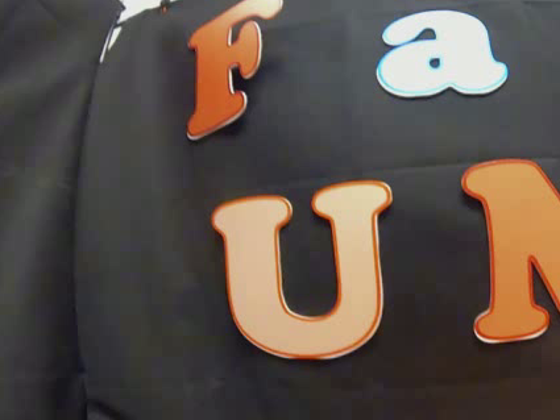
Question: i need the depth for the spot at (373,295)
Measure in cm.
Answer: About 62.7 centimetres.

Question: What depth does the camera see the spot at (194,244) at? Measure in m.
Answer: It's 0.742 metres away.

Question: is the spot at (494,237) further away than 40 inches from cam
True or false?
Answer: False

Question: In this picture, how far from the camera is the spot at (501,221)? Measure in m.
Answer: Roughly 0.587 metres.

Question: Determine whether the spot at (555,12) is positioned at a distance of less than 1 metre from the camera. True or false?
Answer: True

